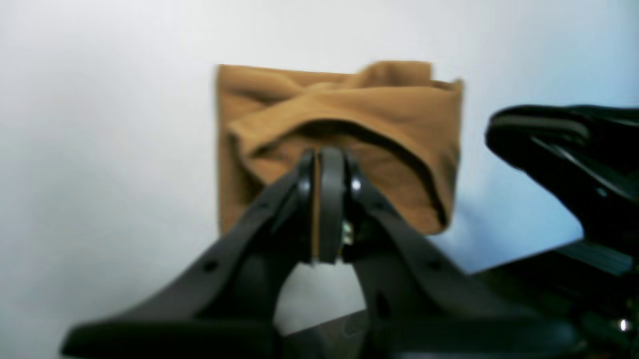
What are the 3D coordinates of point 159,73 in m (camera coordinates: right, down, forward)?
(-0.106, -0.071, 0.174)

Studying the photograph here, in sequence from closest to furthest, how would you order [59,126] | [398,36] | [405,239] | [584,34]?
[405,239]
[59,126]
[398,36]
[584,34]

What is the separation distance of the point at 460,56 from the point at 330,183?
0.273m

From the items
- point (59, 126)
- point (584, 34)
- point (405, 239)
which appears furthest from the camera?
point (584, 34)

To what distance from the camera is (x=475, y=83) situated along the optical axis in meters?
0.308

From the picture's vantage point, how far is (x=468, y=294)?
0.056m

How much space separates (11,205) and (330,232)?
19.5 centimetres

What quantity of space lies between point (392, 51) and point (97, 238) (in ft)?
0.900

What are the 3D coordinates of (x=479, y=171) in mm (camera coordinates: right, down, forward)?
(194, -14, 341)

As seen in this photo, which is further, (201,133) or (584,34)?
(584,34)

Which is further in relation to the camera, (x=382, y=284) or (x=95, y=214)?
(x=95, y=214)

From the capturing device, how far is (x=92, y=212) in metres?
0.173

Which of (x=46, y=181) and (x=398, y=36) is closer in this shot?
(x=46, y=181)

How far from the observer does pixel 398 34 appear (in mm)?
249

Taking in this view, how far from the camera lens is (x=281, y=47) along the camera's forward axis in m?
0.205

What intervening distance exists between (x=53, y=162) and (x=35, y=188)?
1.9 cm

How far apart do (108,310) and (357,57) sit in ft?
0.899

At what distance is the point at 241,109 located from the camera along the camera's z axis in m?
0.193

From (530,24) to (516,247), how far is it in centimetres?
31.2

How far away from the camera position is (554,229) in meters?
0.460

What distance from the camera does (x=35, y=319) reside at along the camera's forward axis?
6.71 inches

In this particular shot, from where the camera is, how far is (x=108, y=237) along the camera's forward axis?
0.180 meters

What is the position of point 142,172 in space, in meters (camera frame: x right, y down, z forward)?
(-0.123, -0.007, 0.182)
